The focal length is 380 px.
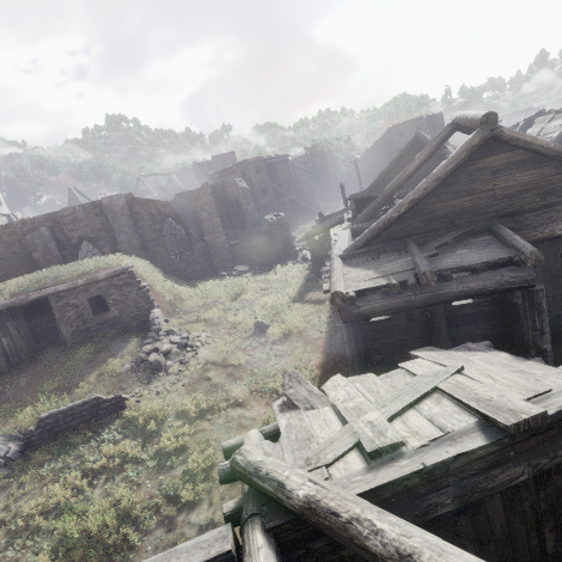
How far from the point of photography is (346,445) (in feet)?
16.5

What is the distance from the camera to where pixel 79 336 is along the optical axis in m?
17.2

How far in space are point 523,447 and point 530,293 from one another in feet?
17.5

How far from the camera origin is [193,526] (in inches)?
340

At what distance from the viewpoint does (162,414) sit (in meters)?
11.9

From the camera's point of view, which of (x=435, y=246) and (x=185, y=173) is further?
(x=185, y=173)

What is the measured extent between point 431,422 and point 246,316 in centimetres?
1260

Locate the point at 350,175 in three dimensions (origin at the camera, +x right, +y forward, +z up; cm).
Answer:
(1380, 7520, 2079)

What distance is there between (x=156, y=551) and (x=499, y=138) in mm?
12685

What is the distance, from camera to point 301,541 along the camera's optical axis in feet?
13.8

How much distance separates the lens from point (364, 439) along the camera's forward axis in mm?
4905

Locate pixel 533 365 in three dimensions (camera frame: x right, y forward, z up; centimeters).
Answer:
(376, 557, -125)

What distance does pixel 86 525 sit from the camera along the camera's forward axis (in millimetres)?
8379

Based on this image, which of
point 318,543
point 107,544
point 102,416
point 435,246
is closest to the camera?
point 318,543

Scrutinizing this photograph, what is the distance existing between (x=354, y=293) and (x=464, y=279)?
2.60 metres

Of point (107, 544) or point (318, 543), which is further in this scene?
point (107, 544)

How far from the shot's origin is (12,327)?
663 inches

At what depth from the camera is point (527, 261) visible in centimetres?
848

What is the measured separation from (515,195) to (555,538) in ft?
26.9

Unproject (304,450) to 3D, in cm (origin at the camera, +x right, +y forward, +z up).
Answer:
(33, 540, -241)

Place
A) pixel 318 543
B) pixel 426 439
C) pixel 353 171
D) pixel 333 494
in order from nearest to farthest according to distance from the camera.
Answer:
pixel 333 494 < pixel 318 543 < pixel 426 439 < pixel 353 171

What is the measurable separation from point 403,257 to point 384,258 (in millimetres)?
667

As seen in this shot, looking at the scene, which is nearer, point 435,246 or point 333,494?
point 333,494
